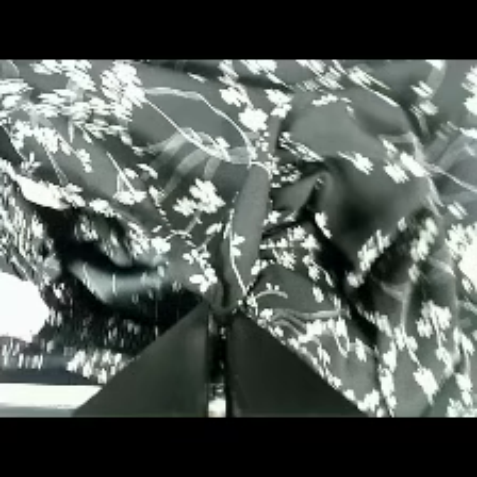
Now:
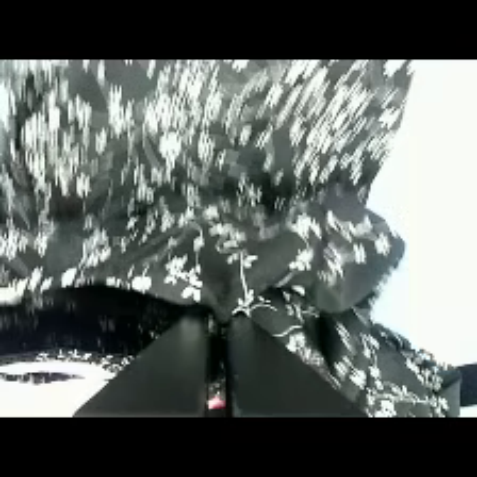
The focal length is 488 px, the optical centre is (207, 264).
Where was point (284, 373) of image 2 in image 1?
on the gripper
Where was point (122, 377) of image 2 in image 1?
on the gripper
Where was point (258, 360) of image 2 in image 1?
on the gripper
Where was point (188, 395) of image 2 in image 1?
on the gripper
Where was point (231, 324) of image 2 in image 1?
on the gripper
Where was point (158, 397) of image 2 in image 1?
on the gripper
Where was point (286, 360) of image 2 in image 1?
on the gripper
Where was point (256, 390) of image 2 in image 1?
on the gripper
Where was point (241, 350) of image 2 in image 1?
on the gripper
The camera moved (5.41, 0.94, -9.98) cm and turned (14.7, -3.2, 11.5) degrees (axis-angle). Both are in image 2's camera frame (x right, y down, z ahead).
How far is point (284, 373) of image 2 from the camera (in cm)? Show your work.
In image 1: it moves with the camera, so can't triangulate
Estimated depth ≈ 10.9 cm
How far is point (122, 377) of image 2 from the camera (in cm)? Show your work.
In image 1: it moves with the camera, so can't triangulate
Estimated depth ≈ 10.7 cm
